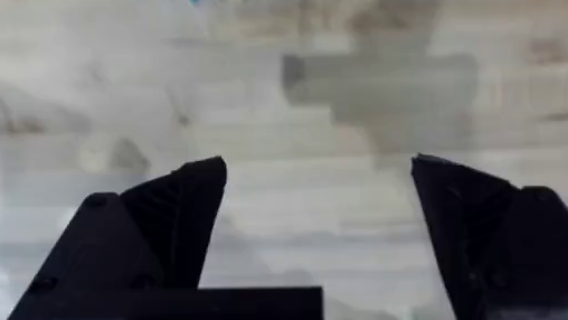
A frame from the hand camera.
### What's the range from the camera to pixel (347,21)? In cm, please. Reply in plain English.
Pixel (347,21) has a depth from the camera of 40.6 cm.

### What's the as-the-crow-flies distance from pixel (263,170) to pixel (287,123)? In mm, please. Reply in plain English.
Between pixel (263,170) and pixel (287,123), the distance is 62 mm.

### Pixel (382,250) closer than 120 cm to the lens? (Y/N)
Y

